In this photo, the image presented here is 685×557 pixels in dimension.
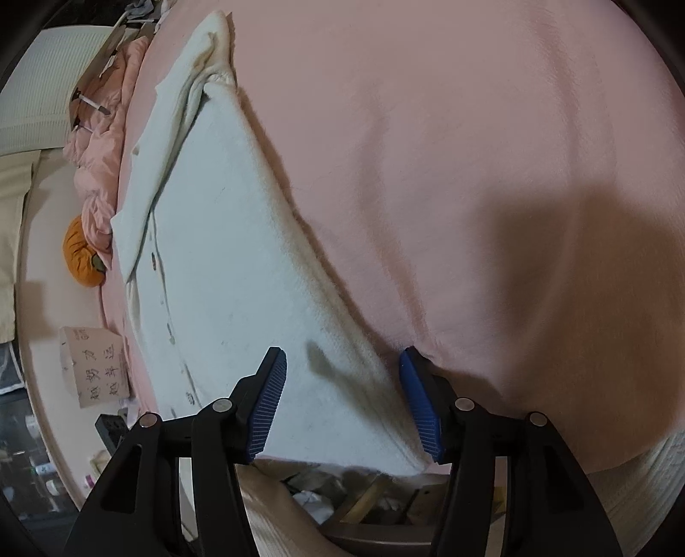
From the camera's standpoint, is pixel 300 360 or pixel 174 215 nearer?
pixel 300 360

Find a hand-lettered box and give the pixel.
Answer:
[96, 364]

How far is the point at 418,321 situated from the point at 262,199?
10.5cm

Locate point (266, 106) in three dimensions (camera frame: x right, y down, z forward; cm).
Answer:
(-5.1, -12.5, 14.6)

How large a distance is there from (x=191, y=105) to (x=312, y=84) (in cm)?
14.8

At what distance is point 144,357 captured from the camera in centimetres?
40.2

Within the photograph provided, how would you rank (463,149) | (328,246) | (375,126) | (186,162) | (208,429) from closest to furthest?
(208,429), (463,149), (375,126), (328,246), (186,162)

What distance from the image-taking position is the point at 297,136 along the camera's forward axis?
13.2cm

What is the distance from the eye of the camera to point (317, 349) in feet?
0.434

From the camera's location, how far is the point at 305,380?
141 mm

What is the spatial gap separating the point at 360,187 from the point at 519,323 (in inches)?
3.47

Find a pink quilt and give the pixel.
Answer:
(107, 142)

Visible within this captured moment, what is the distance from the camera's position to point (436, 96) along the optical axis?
85 mm

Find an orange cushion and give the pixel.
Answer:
[81,253]

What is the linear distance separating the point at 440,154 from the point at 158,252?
331 mm

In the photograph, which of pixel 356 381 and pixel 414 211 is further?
pixel 356 381

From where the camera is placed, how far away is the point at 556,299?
0.071m

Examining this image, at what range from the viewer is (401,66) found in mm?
90

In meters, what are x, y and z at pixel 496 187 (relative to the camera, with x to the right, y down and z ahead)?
(0.057, -0.036, 0.079)

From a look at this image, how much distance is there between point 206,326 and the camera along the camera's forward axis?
206mm
